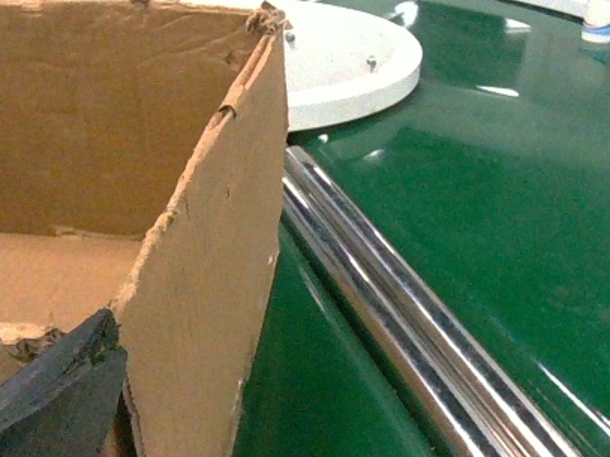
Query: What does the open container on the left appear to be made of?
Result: It appears to be made of cardboard.
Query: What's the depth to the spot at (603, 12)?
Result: approx. 43.2 inches
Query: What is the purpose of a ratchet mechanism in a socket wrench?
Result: It allows the wrench to turn a fastener in one direction while swinging back freely in the other.
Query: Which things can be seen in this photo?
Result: Cardboard box, shiny metal bars, round white object, green surface
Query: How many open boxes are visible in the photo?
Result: There is one open box visible.
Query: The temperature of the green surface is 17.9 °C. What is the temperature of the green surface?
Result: The temperature of the green surface is 17.9 °C.
